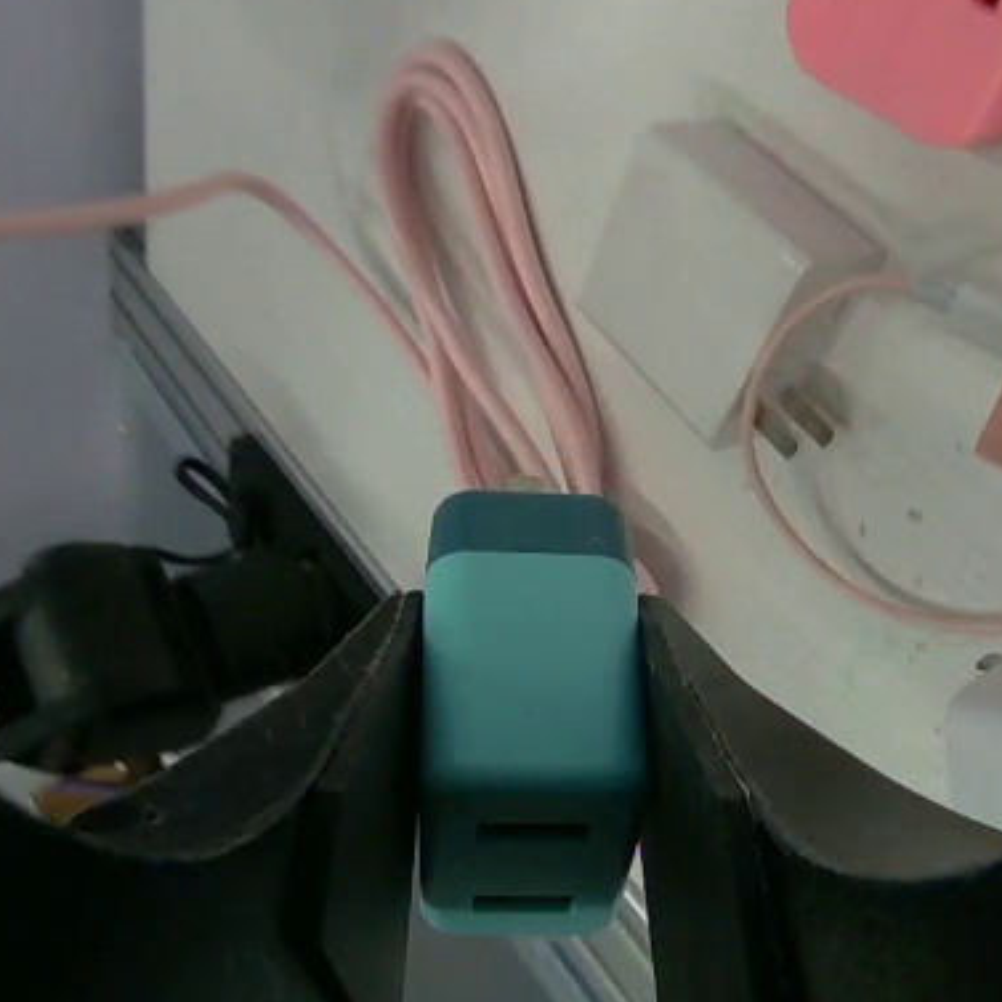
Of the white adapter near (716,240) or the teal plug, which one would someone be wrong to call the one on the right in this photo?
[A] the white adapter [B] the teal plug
B
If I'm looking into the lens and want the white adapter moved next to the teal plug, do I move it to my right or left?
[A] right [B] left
A
